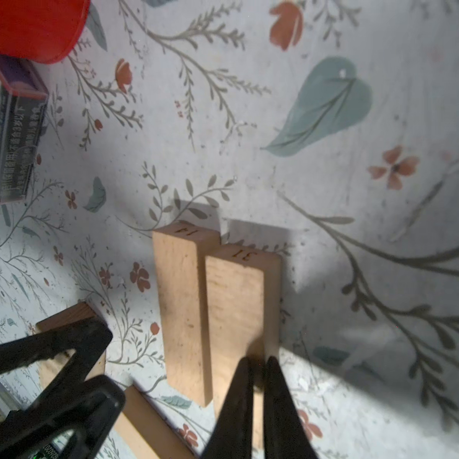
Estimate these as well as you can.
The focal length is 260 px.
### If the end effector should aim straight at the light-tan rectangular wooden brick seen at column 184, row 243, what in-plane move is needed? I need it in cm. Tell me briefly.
Approximately 2.7 cm left and 3.8 cm up.

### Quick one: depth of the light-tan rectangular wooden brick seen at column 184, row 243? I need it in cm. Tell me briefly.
The depth is 9.7 cm.

